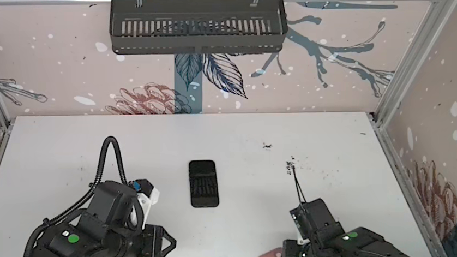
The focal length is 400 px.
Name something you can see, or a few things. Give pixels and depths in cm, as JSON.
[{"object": "black phone diagonal", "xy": [204, 192], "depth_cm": 105.3}, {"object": "black wire basket", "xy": [141, 24], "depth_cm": 95.6}]
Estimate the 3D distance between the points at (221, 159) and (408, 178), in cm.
54.3
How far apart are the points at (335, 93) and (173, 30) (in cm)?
54.1
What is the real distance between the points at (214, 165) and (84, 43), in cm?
49.0
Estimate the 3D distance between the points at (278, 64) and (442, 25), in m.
0.404
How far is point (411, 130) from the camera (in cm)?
112.8
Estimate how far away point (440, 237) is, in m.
1.012
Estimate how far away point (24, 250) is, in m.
0.530
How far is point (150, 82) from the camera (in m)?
1.187
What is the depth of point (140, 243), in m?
0.687
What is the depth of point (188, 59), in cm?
112.3
